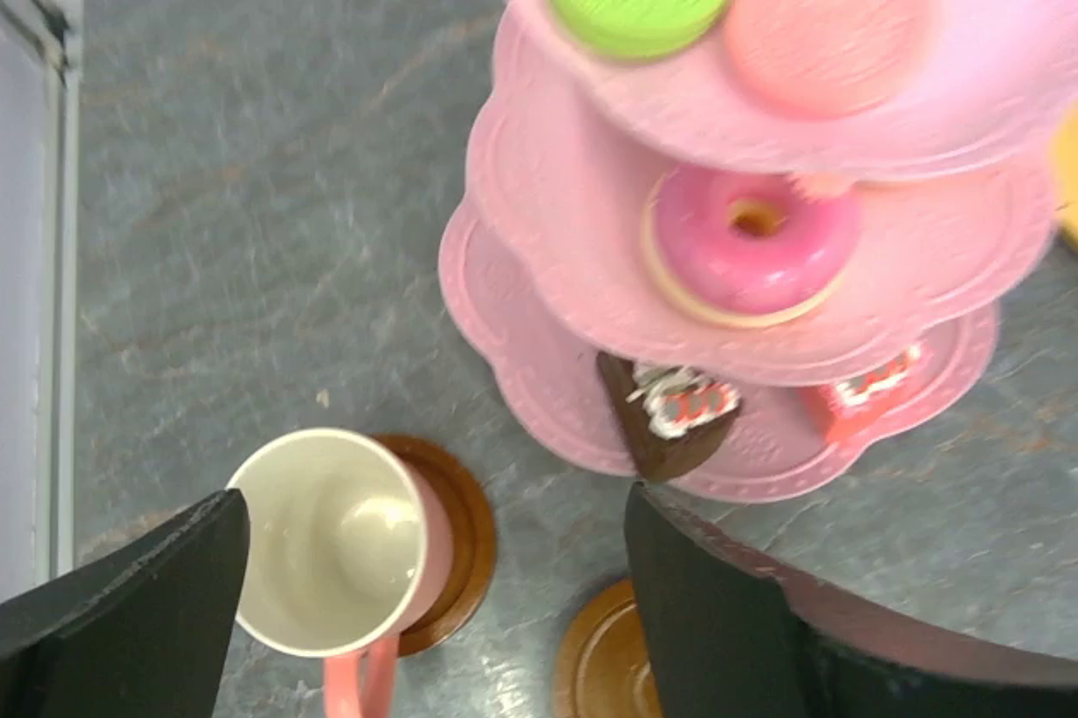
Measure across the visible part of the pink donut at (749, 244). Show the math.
Real size ≈ 6.4 cm
Opposite edges: (645, 237), (846, 262)
Size in the image = √((846 - 645)² + (262 - 237)²) = 203 px
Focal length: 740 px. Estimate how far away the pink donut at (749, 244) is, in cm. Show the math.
Depth = focal length · real size / size in the image = 740 · 6.4 / 203 = 23.3 cm
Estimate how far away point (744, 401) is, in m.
0.353
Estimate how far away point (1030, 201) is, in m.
0.242
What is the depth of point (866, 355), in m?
0.241
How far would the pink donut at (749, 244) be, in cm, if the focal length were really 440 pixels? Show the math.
Depth = focal length · real size / size in the image = 440 · 6.4 / 203 = 13.9 cm
